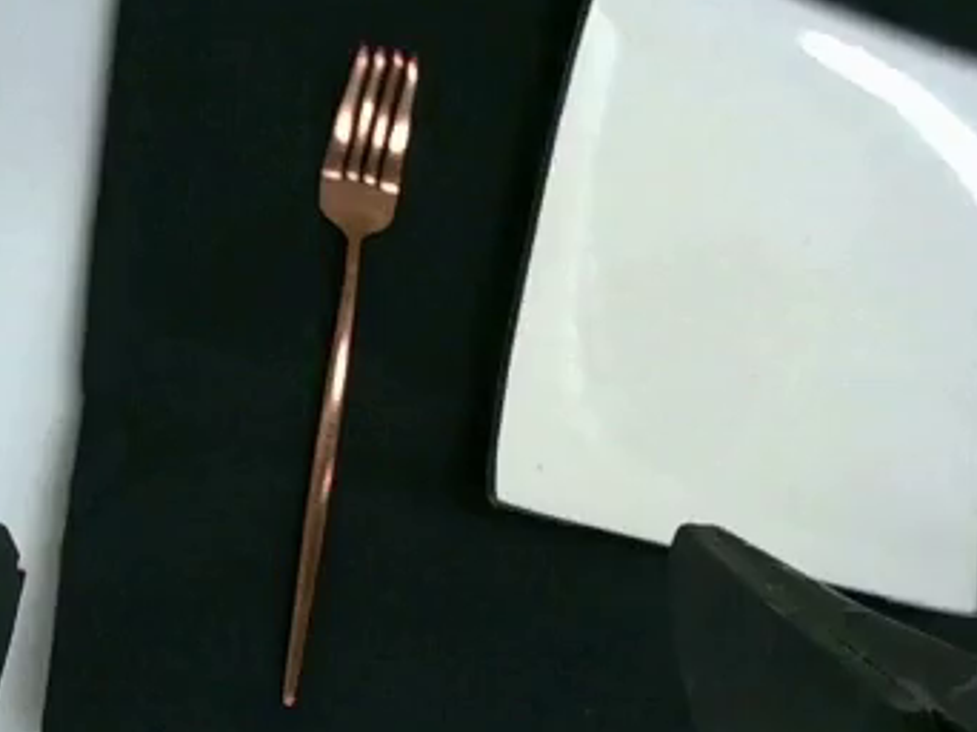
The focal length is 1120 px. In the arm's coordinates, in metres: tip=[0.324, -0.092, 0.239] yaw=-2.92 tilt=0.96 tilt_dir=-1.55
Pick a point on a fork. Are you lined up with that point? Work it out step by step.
Fork: at (338, 401)
Spot straight below the gripper: (191, 493)
Gap right in the image ≈ 0.050 m
Gap up in the image ≈ 0.030 m
Image right, in the arm's axes = (cos(yaw), sin(yaw)) = (cos(-2.92), sin(-2.92)) = (-0.976, -0.220)
Image up, in the arm's axes = (-sin(yaw), cos(yaw)) = (0.220, -0.976)
Move = gap right × image right + gap up × image up = 0.050 × (-0.976, -0.220) + 0.030 × (0.220, -0.976) = (-0.042, -0.040) m
New position = tip + move = (0.324, -0.092) + (-0.042, -0.040) = (0.282, -0.132) m
Length of the move = √((-0.042)² + (-0.040)²) = 0.058 m
Lined up (within 0.02 m)? 0.058 ≥ 0.02, so no
